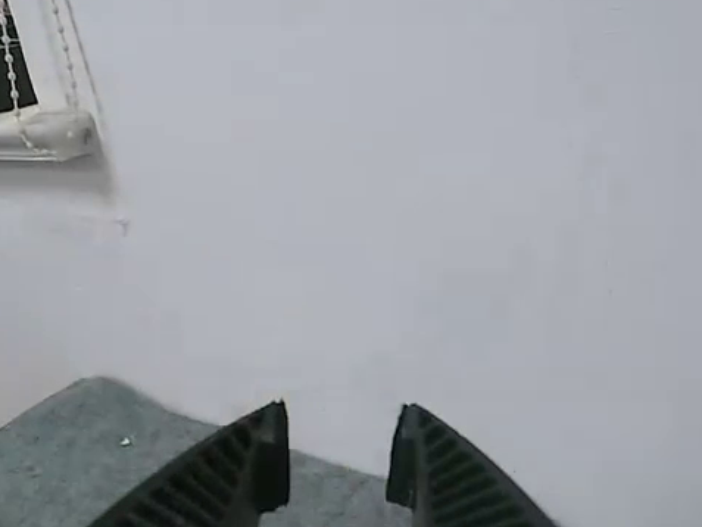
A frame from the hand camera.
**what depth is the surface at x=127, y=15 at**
42.4 cm

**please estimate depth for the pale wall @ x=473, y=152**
35.3 cm

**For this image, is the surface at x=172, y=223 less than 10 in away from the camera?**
no

